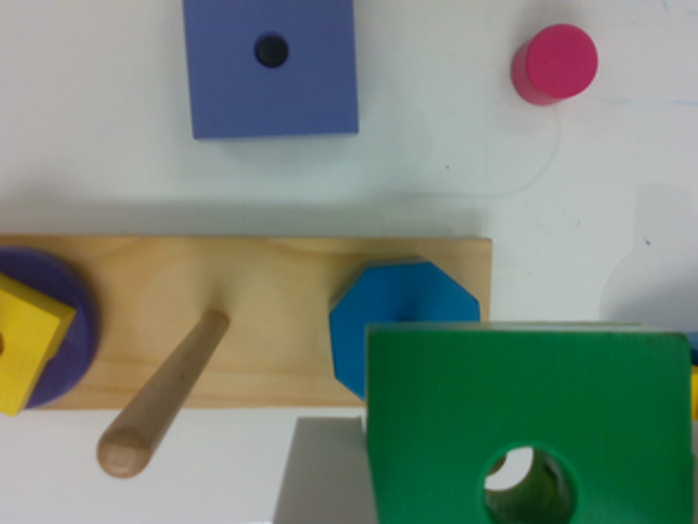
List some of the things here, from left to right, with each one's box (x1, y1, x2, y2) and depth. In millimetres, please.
1. yellow block: [0, 273, 76, 415]; 296 mm
2. purple round disc: [0, 247, 100, 408]; 312 mm
3. wooden peg board: [0, 236, 493, 410]; 338 mm
4. blue square block: [183, 0, 358, 140]; 315 mm
5. blue octagonal block: [329, 262, 480, 400]; 305 mm
6. pink cylinder: [510, 24, 598, 105]; 324 mm

